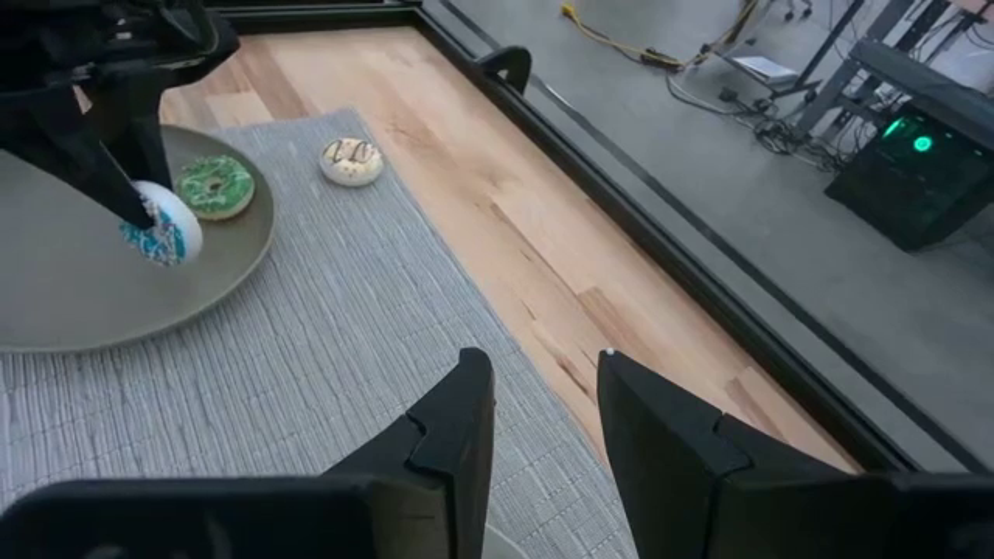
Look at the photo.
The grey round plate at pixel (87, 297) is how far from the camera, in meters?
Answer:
Approx. 0.291m.
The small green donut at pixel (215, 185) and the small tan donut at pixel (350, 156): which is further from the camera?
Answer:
The small tan donut.
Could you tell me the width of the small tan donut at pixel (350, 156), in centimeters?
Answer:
Approx. 4.9cm.
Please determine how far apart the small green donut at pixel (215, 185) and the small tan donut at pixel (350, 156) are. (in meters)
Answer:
Approx. 0.105m.
